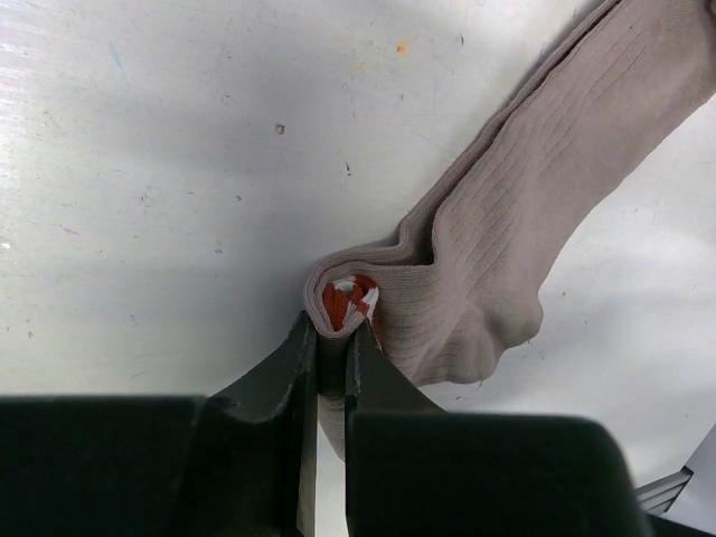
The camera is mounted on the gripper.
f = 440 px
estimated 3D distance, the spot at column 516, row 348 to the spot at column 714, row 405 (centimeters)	39.2
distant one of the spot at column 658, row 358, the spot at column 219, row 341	spot at column 658, row 358
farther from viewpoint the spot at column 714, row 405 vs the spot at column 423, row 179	spot at column 714, row 405
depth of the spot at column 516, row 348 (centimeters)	23.1
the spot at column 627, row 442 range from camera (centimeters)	38.8
